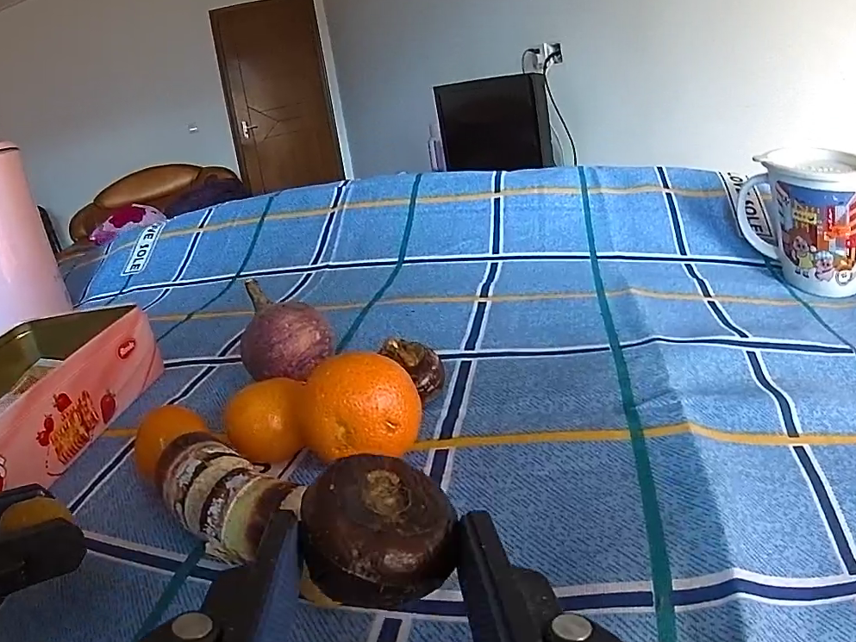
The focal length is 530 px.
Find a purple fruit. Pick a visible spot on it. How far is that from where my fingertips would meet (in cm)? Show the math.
Where the fingertips would meet: pixel (380, 534), depth: about 12.9 cm
Purple fruit: pixel (285, 341), depth: about 25.4 cm
Ahead = object depth - fingertip depth = 25.4 - 12.9 = 12.5 cm
Right of the fingertips: about -4.5 cm
Down from the fingertips: about -5.9 cm
Distance = sqrt(ahead^2 + right^2 + down^2) = sqrt(12.5^2 + (-4.5)^2 + (-5.9)^2) = 14.5 cm
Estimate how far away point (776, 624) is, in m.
0.106
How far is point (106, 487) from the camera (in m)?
0.221
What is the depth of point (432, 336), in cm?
30.7
